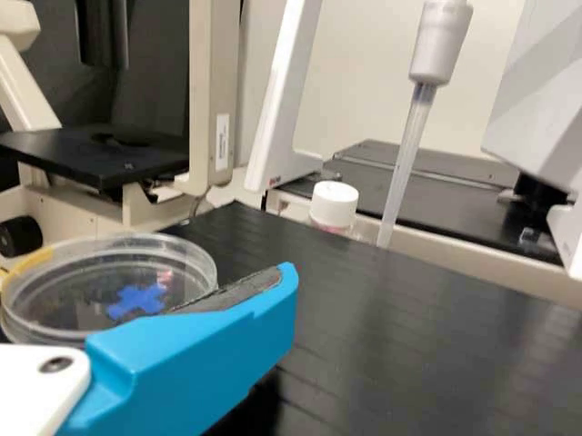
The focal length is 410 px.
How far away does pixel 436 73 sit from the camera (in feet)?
1.062

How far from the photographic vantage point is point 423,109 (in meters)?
0.340

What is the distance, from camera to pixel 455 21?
31.1 cm

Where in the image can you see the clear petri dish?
[73,296]
